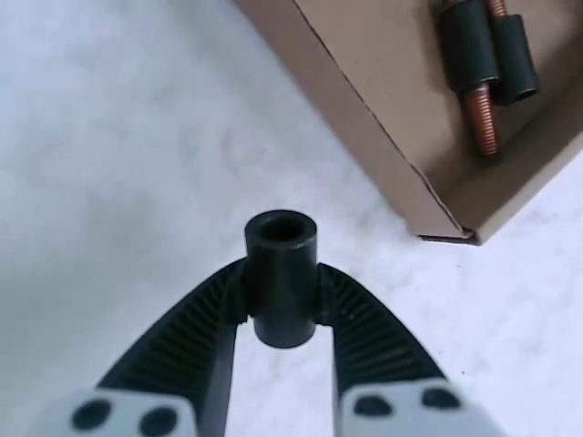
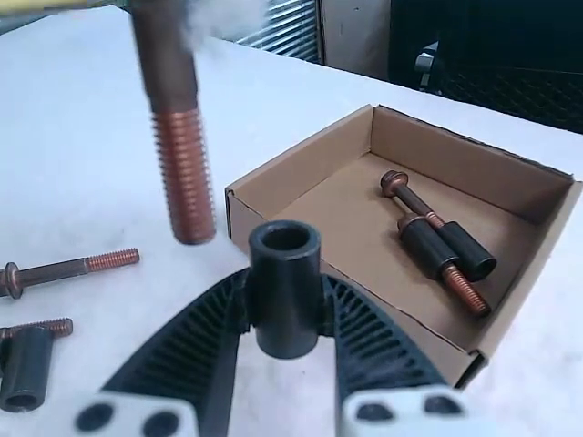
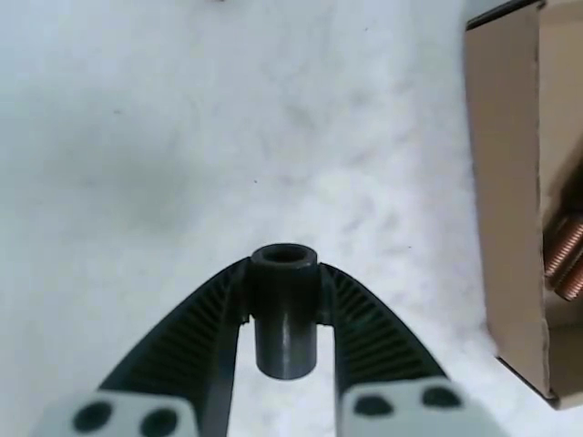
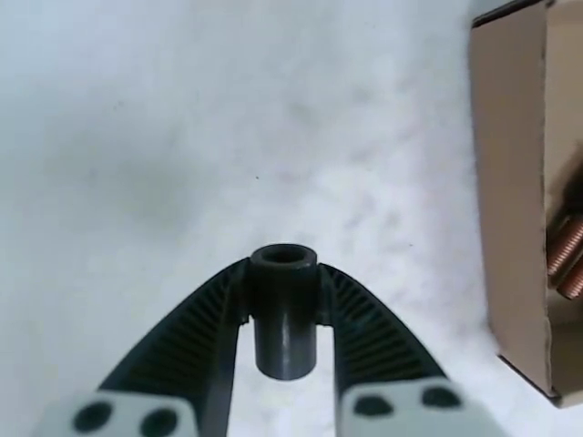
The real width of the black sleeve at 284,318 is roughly 2.2 centimeters.
